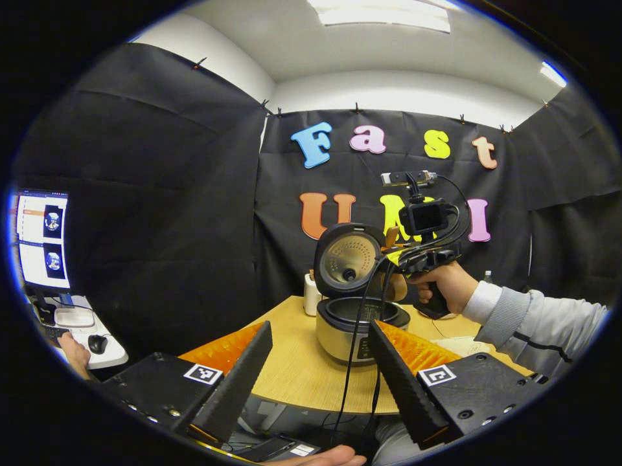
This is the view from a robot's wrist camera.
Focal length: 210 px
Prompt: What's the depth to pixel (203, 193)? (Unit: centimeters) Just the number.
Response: 83.9

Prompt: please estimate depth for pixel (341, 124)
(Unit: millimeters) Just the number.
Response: 1146

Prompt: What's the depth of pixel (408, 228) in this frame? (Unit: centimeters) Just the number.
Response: 29.2

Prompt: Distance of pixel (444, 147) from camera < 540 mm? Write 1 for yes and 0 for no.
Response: 0

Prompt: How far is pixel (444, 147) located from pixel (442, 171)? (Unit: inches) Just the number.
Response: 8.0

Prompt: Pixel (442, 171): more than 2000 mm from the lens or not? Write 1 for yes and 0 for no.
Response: 0

